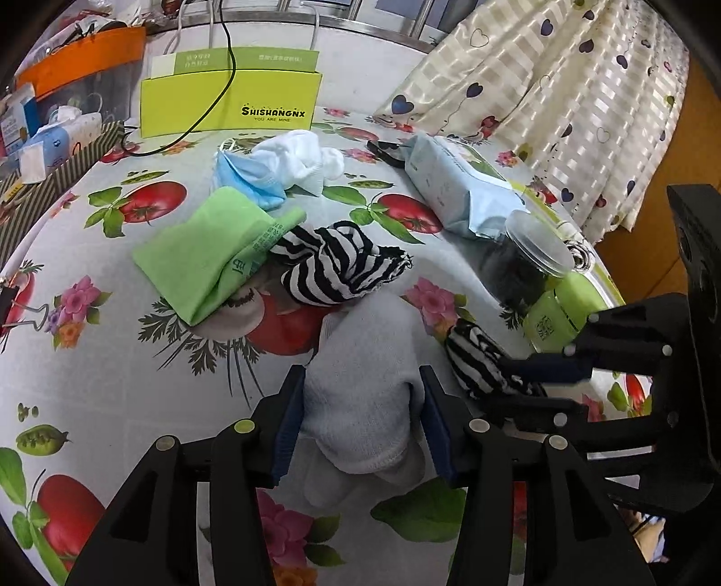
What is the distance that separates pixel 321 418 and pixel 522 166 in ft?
2.039

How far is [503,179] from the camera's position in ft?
0.785

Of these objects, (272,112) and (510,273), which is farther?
(272,112)

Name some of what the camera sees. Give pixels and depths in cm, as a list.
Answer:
- blue mask [244, 180]: 18.3 cm
- lidded dark jar [527, 257]: 17.4 cm
- lime box [229, 103]: 28.4 cm
- green tub [558, 306]: 16.0 cm
- wipes pack [455, 189]: 22.3 cm
- white sock [293, 157]: 18.8 cm

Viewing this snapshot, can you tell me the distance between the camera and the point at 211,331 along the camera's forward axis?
13.0 centimetres

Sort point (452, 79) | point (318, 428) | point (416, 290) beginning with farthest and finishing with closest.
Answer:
point (452, 79) → point (416, 290) → point (318, 428)

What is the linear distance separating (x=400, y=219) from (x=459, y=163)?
0.084m

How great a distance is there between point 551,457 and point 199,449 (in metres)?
0.105

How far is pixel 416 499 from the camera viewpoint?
102 mm

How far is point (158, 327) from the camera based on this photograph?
4.78 inches

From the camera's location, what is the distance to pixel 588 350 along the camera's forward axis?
10.8 centimetres

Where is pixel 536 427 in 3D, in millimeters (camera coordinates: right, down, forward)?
(86, 61, 105)

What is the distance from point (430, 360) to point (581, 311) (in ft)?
0.369

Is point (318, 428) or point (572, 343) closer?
point (318, 428)

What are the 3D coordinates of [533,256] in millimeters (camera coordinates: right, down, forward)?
(126, -34, 170)

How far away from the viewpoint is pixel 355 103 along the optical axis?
19.12 inches

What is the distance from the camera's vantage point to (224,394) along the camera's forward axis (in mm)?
113

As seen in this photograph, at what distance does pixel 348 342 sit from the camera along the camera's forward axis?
111 mm
